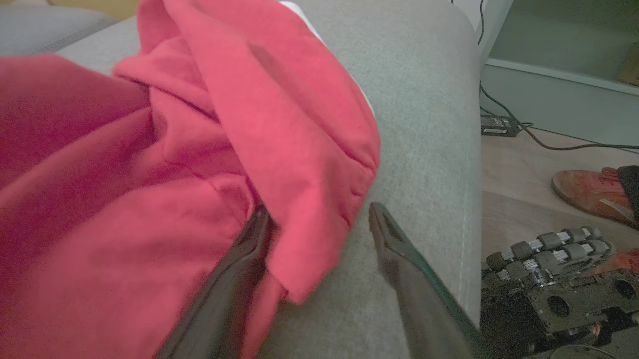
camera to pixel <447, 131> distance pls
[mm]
It's 186 mm away.
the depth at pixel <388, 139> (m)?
Estimated at 0.173 m.
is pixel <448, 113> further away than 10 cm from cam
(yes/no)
Yes.
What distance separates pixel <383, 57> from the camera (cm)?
The camera is 23.6 cm from pixel <383, 57>.
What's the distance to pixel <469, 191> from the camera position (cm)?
Maybe 16.2 cm.
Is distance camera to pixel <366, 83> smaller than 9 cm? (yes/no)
No.
